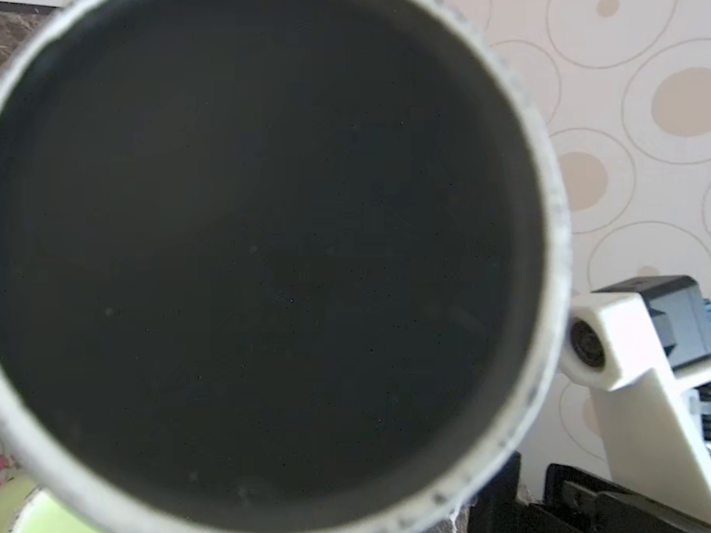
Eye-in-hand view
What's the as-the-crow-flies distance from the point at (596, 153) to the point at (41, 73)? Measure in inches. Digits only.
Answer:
23.8
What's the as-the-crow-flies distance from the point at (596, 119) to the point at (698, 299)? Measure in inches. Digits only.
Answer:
15.9
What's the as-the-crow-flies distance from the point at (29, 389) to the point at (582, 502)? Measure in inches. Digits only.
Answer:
9.7
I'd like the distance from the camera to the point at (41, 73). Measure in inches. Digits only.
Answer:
2.4
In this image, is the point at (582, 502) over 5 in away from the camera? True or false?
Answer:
True.
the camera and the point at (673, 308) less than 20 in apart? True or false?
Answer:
True.
